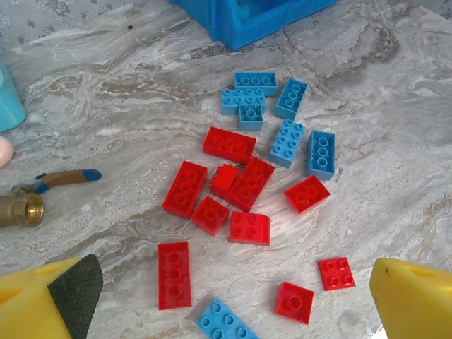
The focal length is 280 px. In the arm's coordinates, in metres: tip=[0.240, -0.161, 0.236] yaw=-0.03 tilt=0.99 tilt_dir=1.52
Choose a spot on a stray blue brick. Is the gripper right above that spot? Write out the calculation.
Stray blue brick: at (226, 321)
Where the gripper would land: (226, 314)
Gap right in the picture ≈ 0.000 m
Gap up in the picture ≈ -0.006 m
Picture right, in the arm's axes = (cos(yaw), sin(yaw)) = (cos(-0.03), sin(-0.03)) = (1.000, -0.030)
Picture up, in the arm's axes = (-sin(yaw), cos(yaw)) = (0.030, 1.000)
Move = gap right × picture right + gap up × picture up = 0.000 × (1.000, -0.030) + (-0.006) × (0.030, 1.000) = (0.000, -0.006) m
Goal = tip + move = (0.240, -0.161) + (0.000, -0.006) = (0.240, -0.167) m
Length of the move = √(0.000² + (-0.006)²) = 0.006 m
Lined up (within 0.02 m)? 0.006 < 0.02, so yes
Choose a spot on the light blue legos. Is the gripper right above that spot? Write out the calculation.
Light blue legos: at (289, 141)
Where the gripper would land: (226, 314)
Gap right in the picture ≈ 0.082 m
Gap up in the picture ≈ 0.207 m
Picture right, in the arm's axes = (cos(yaw), sin(yaw)) = (cos(-0.03), sin(-0.03)) = (1.000, -0.030)
Picture up, in the arm's axes = (-sin(yaw), cos(yaw)) = (0.030, 1.000)
Move = gap right × picture right + gap up × picture up = 0.082 × (1.000, -0.030) + 0.207 × (0.030, 1.000) = (0.088, 0.205) m
Goal = tip + move = (0.240, -0.161) + (0.088, 0.205) = (0.328, 0.044) m
Length of the move = √(0.088² + 0.205²) = 0.223 m
Lined up (within 0.02 m)? 0.223 ≥ 0.02, so no
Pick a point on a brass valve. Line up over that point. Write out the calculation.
Brass valve: at (21, 207)
Where the gripper would land: (226, 314)
Gap right in the picture ≈ -0.221 m
Gap up in the picture ≈ 0.097 m
Picture right, in the arm's axes = (cos(yaw), sin(yaw)) = (cos(-0.03), sin(-0.03)) = (1.000, -0.030)
Picture up, in the arm's axes = (-sin(yaw), cos(yaw)) = (0.030, 1.000)
Move = gap right × picture right + gap up × picture up = -0.221 × (1.000, -0.030) + 0.097 × (0.030, 1.000) = (-0.218, 0.104) m
Goal = tip + move = (0.240, -0.161) + (-0.218, 0.104) = (0.022, -0.057) m
Length of the move = √((-0.218)² + 0.104²) = 0.242 m
Lined up before the move (within 0.02 m)? 0.242 ≥ 0.02, so no
